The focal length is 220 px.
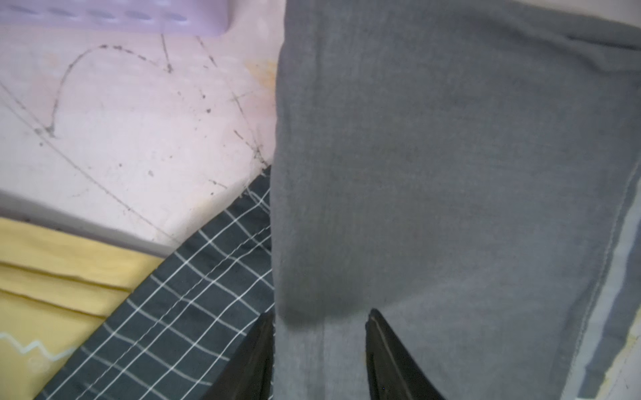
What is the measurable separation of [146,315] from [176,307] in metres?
0.015

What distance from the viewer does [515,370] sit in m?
0.148

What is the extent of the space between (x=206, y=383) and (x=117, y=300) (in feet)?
0.231

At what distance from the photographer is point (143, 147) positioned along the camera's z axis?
0.126 metres

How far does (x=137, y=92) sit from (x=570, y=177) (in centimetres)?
24.8

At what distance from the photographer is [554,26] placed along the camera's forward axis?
4.69 inches

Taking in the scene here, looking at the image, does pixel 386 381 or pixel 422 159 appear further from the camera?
pixel 422 159

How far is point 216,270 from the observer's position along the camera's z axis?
0.123 m

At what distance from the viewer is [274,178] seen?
118 mm

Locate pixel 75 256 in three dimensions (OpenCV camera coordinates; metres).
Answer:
(-0.130, 0.030, 0.121)

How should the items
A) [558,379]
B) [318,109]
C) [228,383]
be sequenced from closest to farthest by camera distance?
1. [228,383]
2. [318,109]
3. [558,379]

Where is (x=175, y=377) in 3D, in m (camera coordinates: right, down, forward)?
(-0.084, 0.100, 0.132)

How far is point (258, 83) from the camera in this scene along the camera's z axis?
0.125 meters

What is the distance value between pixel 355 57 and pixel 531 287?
163 millimetres

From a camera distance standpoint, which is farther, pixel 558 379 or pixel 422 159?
pixel 558 379

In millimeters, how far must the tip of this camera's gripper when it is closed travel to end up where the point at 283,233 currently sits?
45

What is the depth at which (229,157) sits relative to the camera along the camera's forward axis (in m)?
0.130

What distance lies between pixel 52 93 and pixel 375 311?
0.191 m

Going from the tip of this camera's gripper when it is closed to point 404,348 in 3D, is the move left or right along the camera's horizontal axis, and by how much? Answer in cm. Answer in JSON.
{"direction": "right", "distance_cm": 2.8}

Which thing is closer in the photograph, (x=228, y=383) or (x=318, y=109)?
(x=228, y=383)

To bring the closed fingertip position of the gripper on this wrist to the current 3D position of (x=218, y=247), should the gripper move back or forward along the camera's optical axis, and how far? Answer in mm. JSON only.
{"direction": "forward", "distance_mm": 25}

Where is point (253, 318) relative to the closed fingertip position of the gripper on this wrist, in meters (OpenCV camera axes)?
(-0.039, 0.017, 0.039)

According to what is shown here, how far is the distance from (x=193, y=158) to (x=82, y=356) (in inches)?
4.46

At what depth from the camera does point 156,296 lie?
0.120 meters

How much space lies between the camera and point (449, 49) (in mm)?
116

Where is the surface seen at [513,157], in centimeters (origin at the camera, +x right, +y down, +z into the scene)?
(11.1, -2.0, 12.6)

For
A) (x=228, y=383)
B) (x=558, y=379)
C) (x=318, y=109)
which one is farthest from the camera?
(x=558, y=379)
